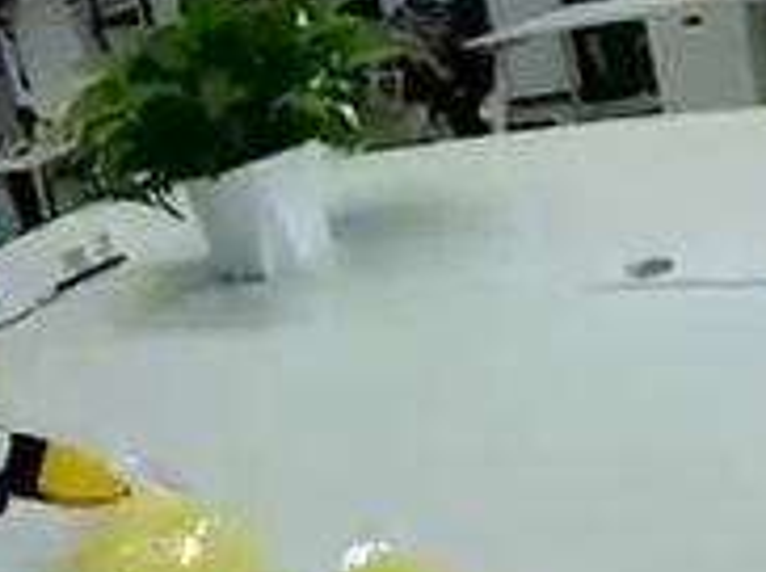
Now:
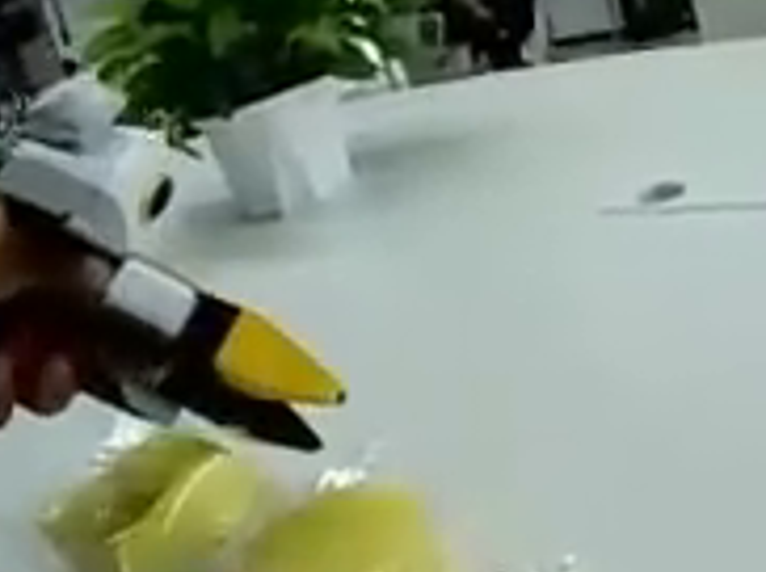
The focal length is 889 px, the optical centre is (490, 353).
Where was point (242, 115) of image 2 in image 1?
[227, 178]
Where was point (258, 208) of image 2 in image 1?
[241, 270]
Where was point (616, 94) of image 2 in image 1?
[594, 166]
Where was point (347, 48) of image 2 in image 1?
[333, 114]
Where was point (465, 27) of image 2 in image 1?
[424, 85]
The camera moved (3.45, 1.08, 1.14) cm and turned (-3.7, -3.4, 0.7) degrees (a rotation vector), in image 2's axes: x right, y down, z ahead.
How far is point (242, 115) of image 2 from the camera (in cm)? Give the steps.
Match in image 1: (227, 178)
Lens distortion: too large to triangulate
Depth by eye ≈ 86.2 cm
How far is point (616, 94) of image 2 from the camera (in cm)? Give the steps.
Match in image 1: (594, 166)
Lens distortion: too large to triangulate
Depth by eye ≈ 110.7 cm
